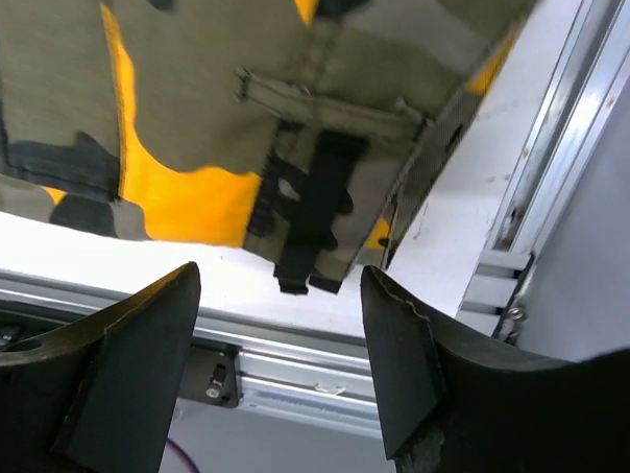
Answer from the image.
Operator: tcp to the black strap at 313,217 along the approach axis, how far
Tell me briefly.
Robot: 2.5 centimetres along the approach axis.
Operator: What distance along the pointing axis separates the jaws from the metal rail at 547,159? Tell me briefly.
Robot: Around 6.4 centimetres forward.
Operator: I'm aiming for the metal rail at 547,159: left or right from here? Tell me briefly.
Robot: From what I can see, right.
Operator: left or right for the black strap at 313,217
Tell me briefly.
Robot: Right for the black strap at 313,217.
